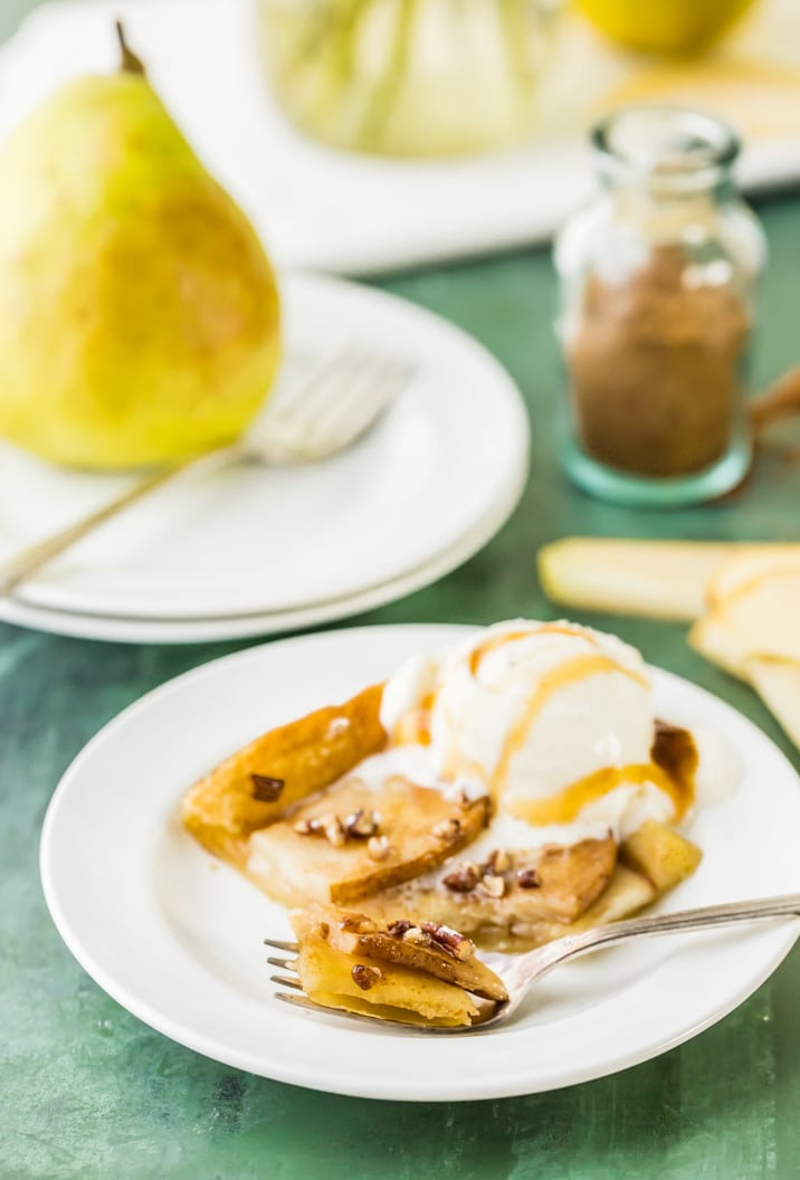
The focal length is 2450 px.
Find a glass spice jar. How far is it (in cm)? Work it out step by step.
Position in the image: (658, 312)
Endpoints: (651, 503), (666, 106)
Size in pixels = √((666 - 651)² + (503 - 106)²) = 397 px
Real size ≈ 11.2 cm
Distance from the camera = focal length · real size / size in pixels = 2450 · 11.2 / 397 = 69.1 cm
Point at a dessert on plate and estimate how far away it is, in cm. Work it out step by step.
Position in the image: (462, 814)
Endpoints: (254, 879), (712, 742)
Size in pixels = √((712 - 254)² + (879 - 742)²) = 478 px
Real size ≈ 10.5 cm
Distance from the camera = focal length · real size / size in pixels = 2450 · 10.5 / 478 = 53.8 cm
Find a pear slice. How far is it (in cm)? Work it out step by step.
Position in the image: (505, 892)
Endpoints: (369, 913), (611, 873)
Size in pixels = √((611 - 369)² + (913 - 873)²) = 245 px
Real size ≈ 5.2 cm
Distance from the camera = focal length · real size / size in pixels = 2450 · 5.2 / 245 = 52.0 cm
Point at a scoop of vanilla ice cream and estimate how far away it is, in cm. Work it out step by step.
Position in the image: (527, 709)
Endpoints: (381, 713), (650, 706)
Size in pixels = √((650 - 381)² + (713 - 706)²) = 269 px
Real size ≈ 6.0 cm
Distance from the camera = focal length · real size / size in pixels = 2450 · 6.0 / 269 = 54.6 cm
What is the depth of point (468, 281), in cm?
85.2
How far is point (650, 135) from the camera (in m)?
0.68
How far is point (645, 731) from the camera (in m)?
0.55
